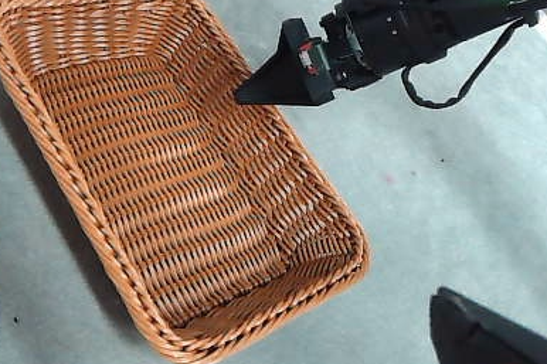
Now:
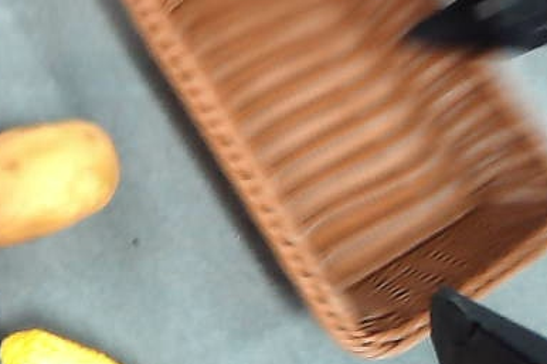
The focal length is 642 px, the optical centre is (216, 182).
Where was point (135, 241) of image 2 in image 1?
[16, 319]
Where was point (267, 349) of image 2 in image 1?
out of view
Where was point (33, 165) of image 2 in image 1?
out of view
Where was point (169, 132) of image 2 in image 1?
[44, 212]
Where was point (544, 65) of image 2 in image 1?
[385, 119]
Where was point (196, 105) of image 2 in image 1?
[61, 183]
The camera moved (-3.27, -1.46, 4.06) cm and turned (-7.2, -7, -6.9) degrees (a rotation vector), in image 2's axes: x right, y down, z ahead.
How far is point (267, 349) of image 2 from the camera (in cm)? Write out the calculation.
In image 1: out of view, so can't triangulate
Estimated depth ≈ 38.7 cm
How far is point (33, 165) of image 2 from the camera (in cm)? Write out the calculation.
In image 1: out of view, so can't triangulate
Estimated depth ≈ 32.1 cm
